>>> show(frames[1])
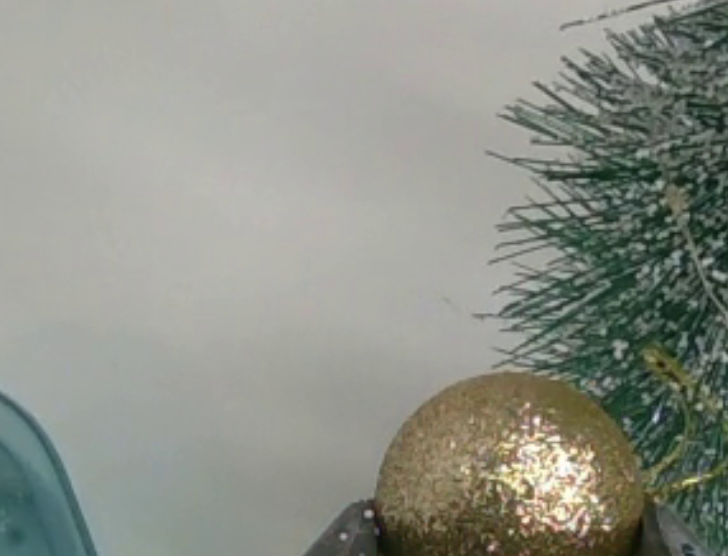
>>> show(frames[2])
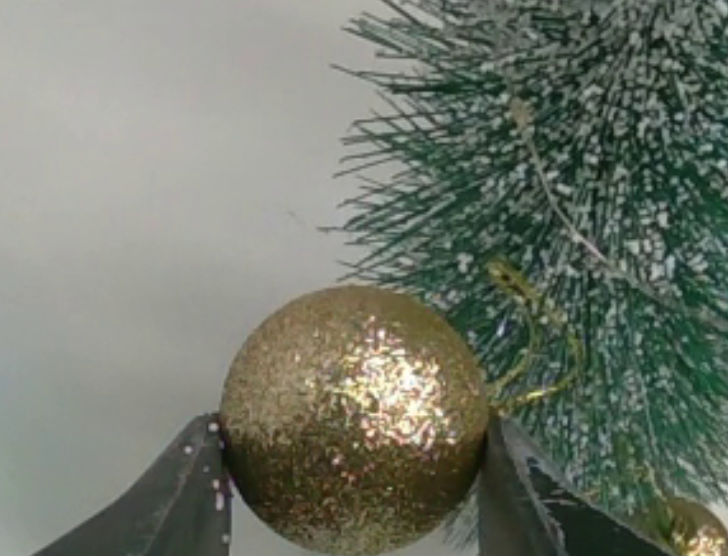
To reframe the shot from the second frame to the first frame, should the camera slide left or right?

left

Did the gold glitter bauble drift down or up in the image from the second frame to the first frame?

down

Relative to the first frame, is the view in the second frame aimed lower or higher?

lower

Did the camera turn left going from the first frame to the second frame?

no

